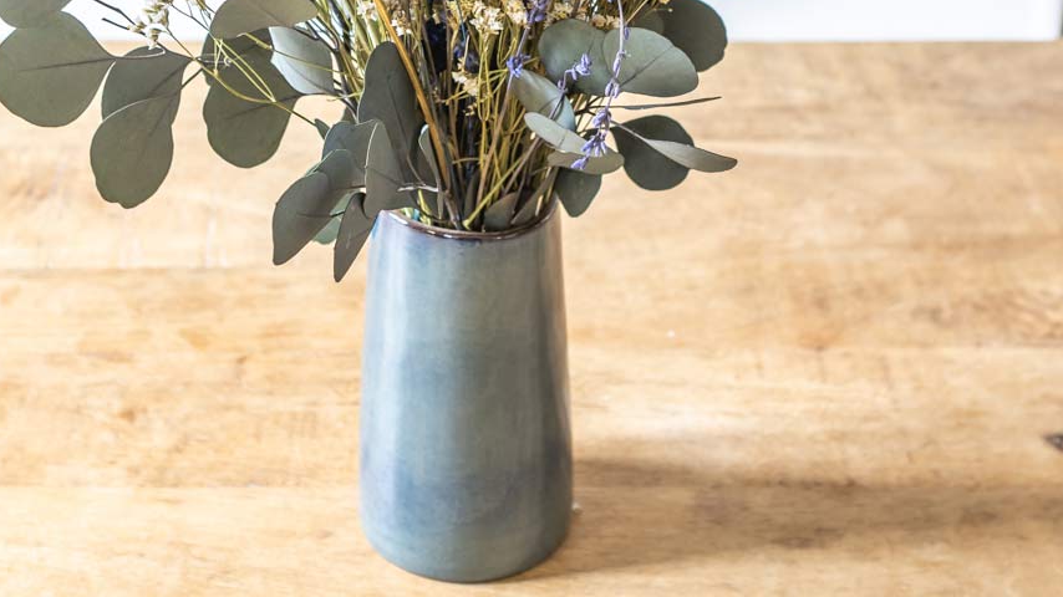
Question: Estimate the distance from the camera to the blue ceramic vase near [464, 399]. Report lengths in feet. Round it. Number only.
Answer: 5

Question: Depth-wise, point [676, 327] or the glazed vase rim near [476, 233]: which comes first?
Answer: glazed vase rim near [476, 233]

Question: the depth at the eucalyptus leaf near [49, 71]? Report lengths in feet. Round it. Number only.
Answer: 4

Question: Is point [869, 248] more remote from the camera than point [57, 92]? Write 1 for yes and 0 for no.
Answer: 1

Question: What's the 3D distance the eucalyptus leaf near [49, 71] to the blue ceramic vase near [464, 399]? Report lengths in feet. Round it. Number only.
Answer: 1

Question: Measure the straight-line distance from point [869, 248] to point [65, 194]. Report lengths in feet. Round it. Number only.
Answer: 2

Question: What's the spatial distance between point [57, 92] and point [676, 327]? Report lengths in feet. Round it. Number only.
Answer: 2

Question: Determine whether point [65, 194] is positioned at a distance of less than 10 ft from the camera. Write 1 for yes and 0 for no.
Answer: 1

